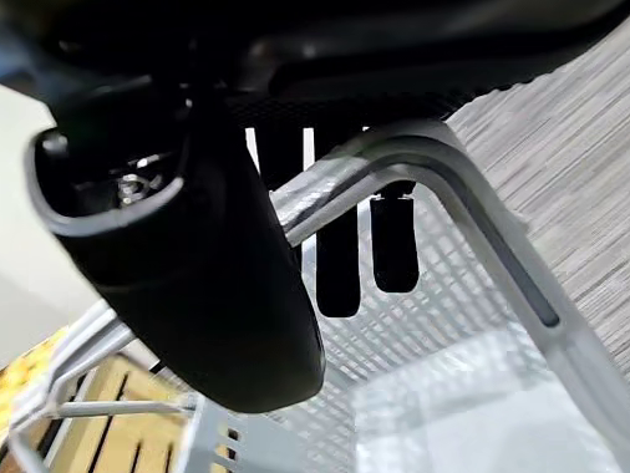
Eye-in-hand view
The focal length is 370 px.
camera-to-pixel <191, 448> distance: 10.7 in
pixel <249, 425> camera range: 13.1 in
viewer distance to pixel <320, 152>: 4.2 in
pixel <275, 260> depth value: 2.7 in
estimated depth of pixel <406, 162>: 3.8 in
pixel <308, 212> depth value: 4.2 in
